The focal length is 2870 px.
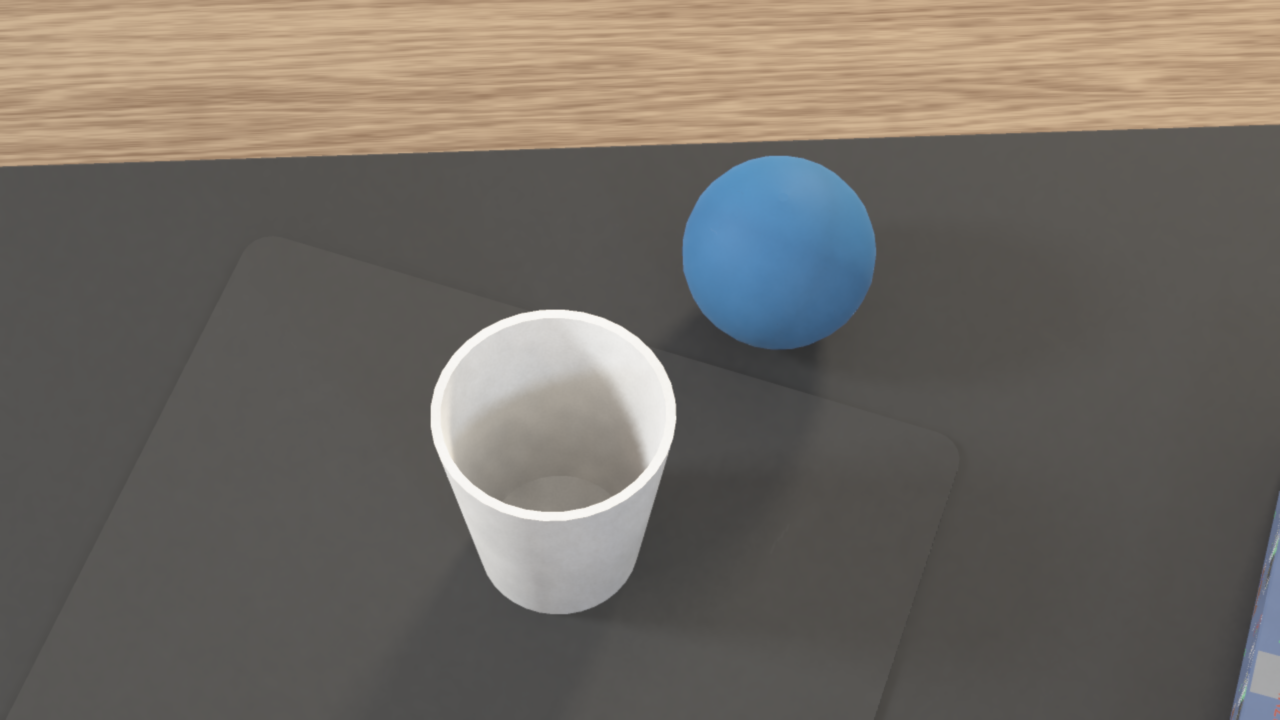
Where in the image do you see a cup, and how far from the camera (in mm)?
(555, 450), 964 mm

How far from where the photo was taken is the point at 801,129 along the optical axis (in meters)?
2.078

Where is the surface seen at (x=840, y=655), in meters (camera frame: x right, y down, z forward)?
(0.066, 0.097, 0.944)

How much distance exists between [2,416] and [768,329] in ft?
0.876

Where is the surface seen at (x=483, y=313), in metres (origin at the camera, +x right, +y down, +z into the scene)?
(-0.055, -0.016, 1.014)

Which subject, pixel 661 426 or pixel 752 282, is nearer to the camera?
pixel 661 426

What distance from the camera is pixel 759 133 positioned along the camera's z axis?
81.72 inches

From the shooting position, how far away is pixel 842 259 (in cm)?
96.3

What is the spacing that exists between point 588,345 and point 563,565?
0.233 ft

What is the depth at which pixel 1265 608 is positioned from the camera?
0.914 meters

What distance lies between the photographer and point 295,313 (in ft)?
3.325

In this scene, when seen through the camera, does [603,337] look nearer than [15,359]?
Yes

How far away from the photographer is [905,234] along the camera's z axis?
3.393 ft

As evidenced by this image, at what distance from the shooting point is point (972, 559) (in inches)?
37.99

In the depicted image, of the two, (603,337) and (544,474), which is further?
(544,474)

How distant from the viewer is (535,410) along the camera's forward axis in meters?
0.946

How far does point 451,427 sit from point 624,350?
0.060 metres

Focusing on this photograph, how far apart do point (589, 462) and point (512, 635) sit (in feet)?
0.211
